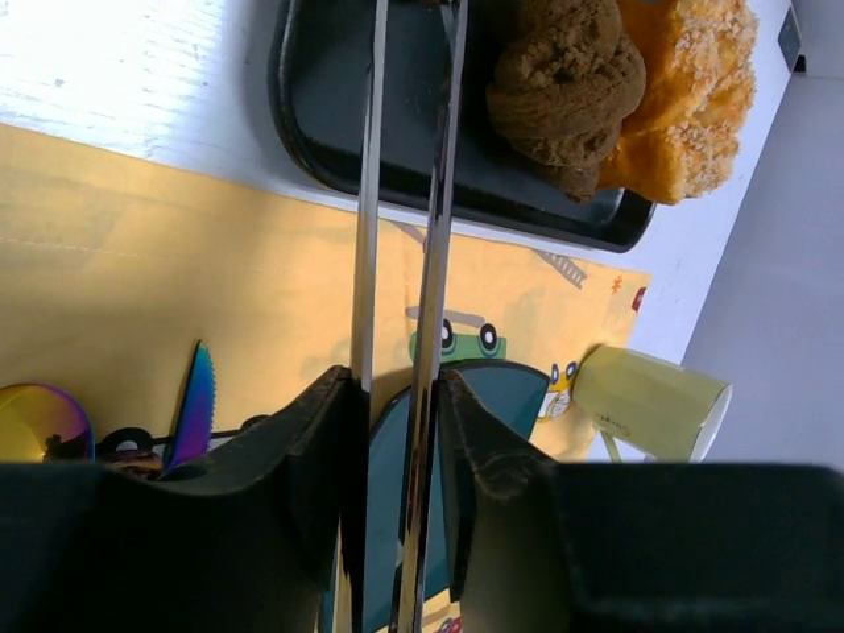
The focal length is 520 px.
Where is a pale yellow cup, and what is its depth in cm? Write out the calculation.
Position in the image: (642, 401)
Edges: (634, 444), (662, 360)
Apparent size = sqrt((662 - 634)**2 + (444 - 360)**2) = 89 px
True size ~ 7.4 cm
Depth = focal length * true size / apparent size = 520 * 7.4 / 89 = 43.2 cm
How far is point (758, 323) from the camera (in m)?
0.712
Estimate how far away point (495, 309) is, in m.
0.337
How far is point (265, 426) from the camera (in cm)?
9.7
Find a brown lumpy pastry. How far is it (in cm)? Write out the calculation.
Position in the image: (570, 75)
Edges: (503, 53), (625, 115)
Apparent size = sqrt((625 - 503)**2 + (115 - 53)**2) = 137 px
True size ~ 6.3 cm
Depth = focal length * true size / apparent size = 520 * 6.3 / 137 = 23.9 cm
